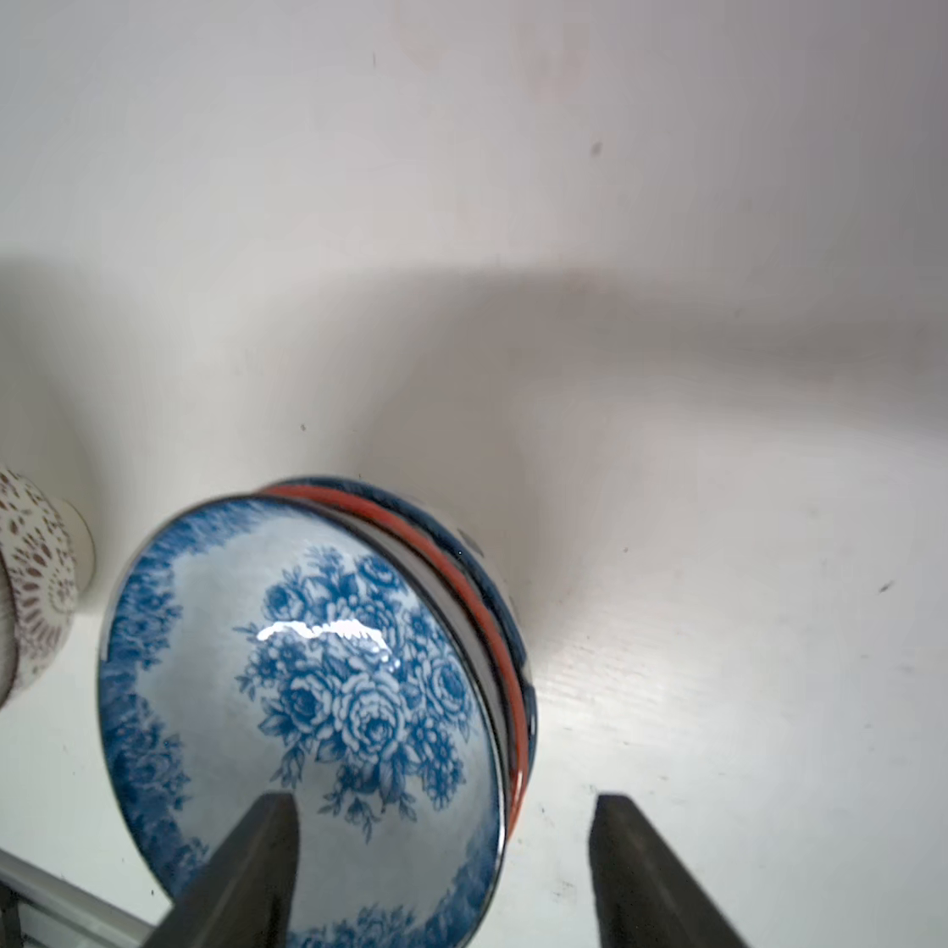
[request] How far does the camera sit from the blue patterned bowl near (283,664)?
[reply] 0.179 metres
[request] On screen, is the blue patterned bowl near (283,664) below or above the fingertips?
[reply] above
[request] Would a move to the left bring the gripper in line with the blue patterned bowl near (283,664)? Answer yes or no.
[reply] yes
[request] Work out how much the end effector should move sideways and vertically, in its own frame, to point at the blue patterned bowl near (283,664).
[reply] left 0.047 metres; down 0.035 metres
